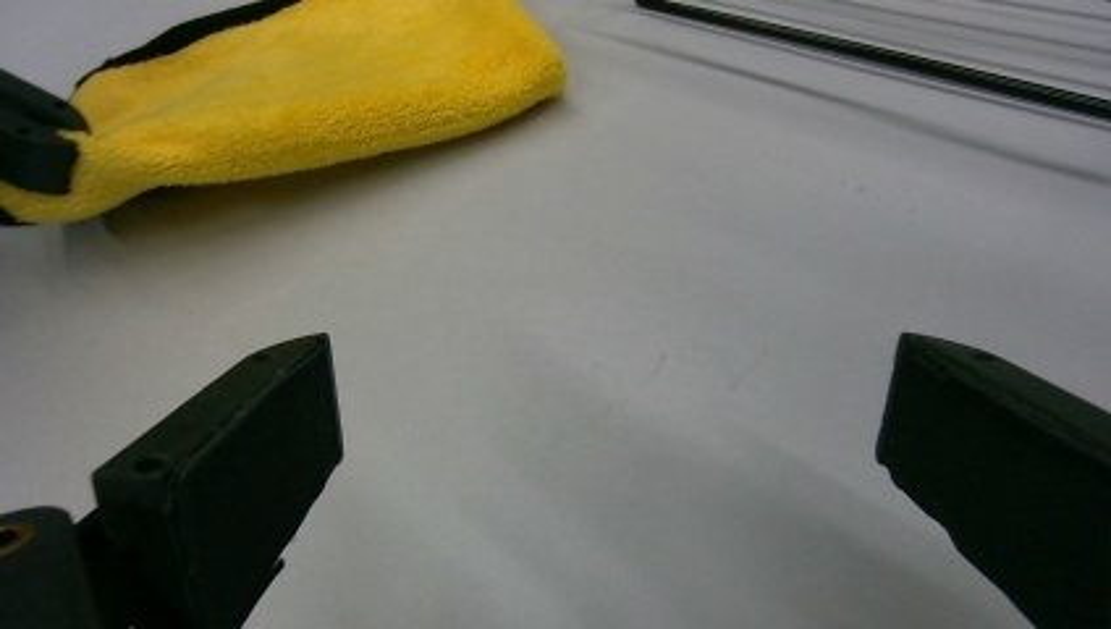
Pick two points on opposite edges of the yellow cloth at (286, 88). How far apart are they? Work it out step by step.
Actual size ≈ 16.4 cm
Opposite edges: (69, 136), (543, 33)
Apparent size = sqrt((543 - 69)^2 + (136 - 33)^2) = 485 px
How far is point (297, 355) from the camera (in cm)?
8.2
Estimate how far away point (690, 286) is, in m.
0.16
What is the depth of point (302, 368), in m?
0.08
